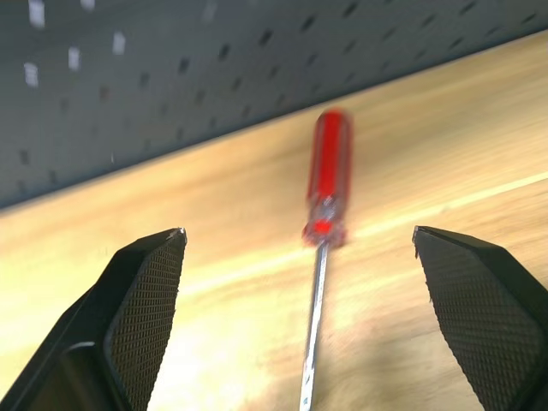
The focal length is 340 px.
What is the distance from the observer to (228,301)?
0.619 feet

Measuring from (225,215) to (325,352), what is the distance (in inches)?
3.88

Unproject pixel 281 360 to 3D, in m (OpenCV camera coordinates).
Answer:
(0.004, 0.078, 0.170)

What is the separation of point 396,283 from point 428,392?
5.1cm

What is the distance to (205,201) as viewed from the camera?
0.220 meters

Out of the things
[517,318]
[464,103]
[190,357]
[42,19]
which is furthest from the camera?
[464,103]

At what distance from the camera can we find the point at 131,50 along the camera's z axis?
0.172 metres

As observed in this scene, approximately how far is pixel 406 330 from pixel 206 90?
0.571 feet

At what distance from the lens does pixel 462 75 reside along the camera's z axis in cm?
22.1

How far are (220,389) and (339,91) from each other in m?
0.196

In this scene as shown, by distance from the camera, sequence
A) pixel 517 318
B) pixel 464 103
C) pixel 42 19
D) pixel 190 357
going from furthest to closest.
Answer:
pixel 464 103 → pixel 190 357 → pixel 42 19 → pixel 517 318

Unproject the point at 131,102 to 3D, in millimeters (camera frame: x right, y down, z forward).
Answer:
(-85, -62, 200)

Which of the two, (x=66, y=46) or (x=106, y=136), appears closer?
(x=66, y=46)

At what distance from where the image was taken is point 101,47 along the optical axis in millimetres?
166

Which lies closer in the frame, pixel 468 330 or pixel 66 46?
pixel 468 330

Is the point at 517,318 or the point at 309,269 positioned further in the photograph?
the point at 309,269

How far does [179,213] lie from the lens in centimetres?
22.0

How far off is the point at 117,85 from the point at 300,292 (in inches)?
6.05

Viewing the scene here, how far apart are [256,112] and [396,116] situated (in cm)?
9.2

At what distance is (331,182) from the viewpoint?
0.187 metres

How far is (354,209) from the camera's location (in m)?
0.197

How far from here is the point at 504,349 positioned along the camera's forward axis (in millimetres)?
65

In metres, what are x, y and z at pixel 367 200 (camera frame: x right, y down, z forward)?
(0.055, -0.003, 0.198)
